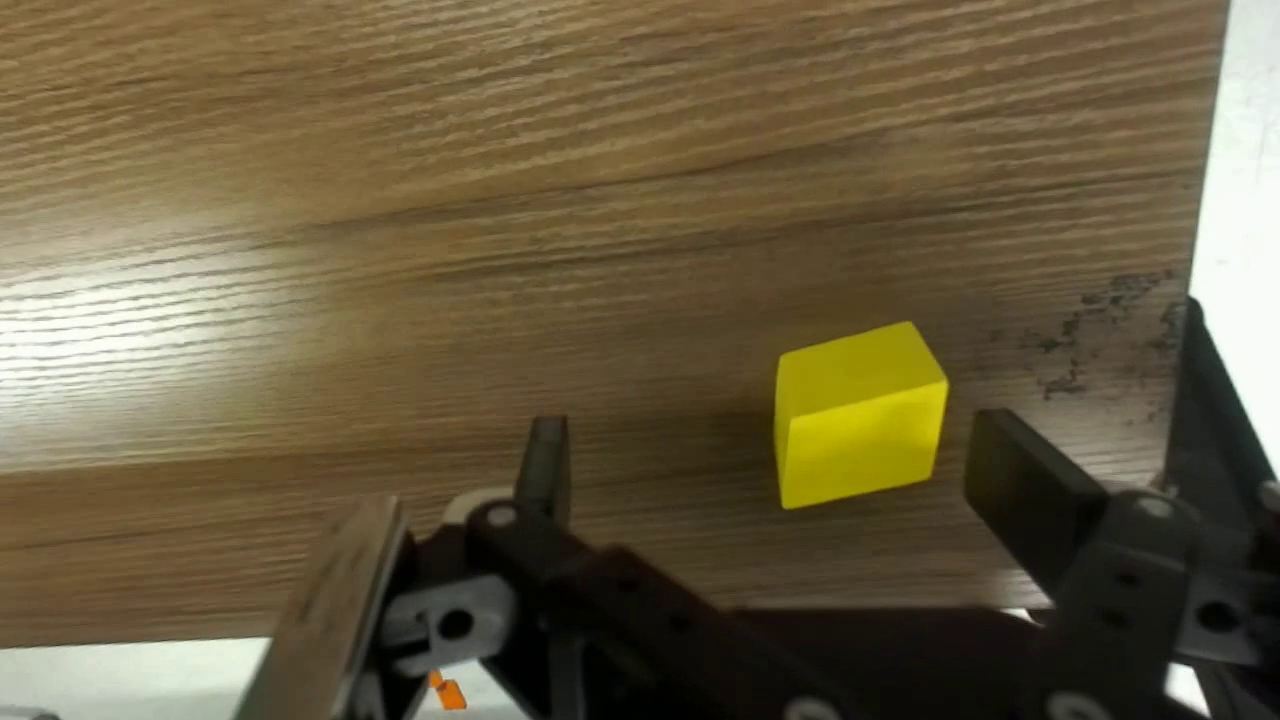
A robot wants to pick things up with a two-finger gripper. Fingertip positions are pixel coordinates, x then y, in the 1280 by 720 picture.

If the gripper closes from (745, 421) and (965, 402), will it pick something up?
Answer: Yes

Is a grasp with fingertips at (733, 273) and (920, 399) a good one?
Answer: No

